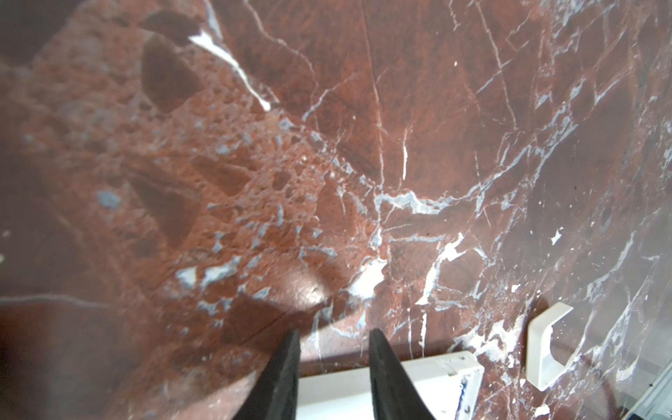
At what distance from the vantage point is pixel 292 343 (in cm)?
8.5

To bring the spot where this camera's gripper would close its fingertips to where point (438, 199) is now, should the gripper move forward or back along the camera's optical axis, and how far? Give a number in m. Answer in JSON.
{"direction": "forward", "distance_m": 0.023}

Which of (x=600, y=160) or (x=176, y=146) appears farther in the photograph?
(x=600, y=160)

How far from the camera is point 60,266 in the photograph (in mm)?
65

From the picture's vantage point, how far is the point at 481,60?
4.45 inches

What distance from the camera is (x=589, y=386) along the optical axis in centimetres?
24.9

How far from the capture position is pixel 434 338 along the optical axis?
13.4cm

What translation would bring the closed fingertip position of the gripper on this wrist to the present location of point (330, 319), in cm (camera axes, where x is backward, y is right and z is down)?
(-0.9, -0.1, -0.6)

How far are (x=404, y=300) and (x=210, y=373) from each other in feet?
0.289

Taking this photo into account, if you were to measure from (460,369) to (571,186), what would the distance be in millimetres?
144

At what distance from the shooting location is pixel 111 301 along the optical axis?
71 millimetres

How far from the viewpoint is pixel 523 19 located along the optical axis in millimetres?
120

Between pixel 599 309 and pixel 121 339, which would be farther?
pixel 599 309

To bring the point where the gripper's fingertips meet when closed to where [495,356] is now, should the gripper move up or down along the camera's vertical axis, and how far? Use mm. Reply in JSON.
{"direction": "down", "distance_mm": 44}

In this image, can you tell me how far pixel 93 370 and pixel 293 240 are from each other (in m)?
0.070

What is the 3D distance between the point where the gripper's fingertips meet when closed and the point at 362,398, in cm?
3.1

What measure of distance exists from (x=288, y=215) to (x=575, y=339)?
288 mm

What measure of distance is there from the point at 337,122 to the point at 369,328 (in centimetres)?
8.9

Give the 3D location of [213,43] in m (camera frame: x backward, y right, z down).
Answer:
(-0.070, -0.036, -0.046)

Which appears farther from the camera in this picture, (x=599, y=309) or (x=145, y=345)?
(x=599, y=309)

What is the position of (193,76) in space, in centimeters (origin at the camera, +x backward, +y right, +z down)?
(-7.0, -4.2, -3.7)

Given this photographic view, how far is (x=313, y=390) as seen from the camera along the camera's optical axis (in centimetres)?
10.1

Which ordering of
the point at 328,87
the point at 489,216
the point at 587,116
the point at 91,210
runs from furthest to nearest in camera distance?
the point at 587,116
the point at 489,216
the point at 328,87
the point at 91,210

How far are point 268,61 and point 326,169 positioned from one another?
0.127 feet

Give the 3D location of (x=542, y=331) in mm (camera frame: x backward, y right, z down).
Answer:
(-162, 143, 78)

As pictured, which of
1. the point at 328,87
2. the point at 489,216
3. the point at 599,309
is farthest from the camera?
the point at 599,309

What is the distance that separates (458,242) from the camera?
0.128m
